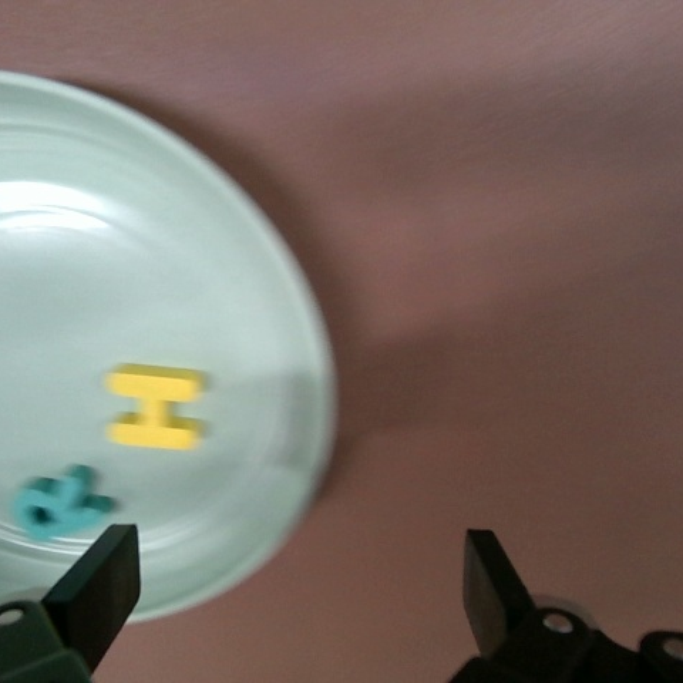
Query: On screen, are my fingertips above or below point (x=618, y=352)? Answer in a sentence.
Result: In the picture, the fingertips are below point (x=618, y=352).
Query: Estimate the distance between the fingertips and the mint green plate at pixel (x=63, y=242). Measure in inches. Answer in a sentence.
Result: That's about 5.1 in.
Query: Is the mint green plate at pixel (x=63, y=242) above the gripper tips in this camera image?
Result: Yes.
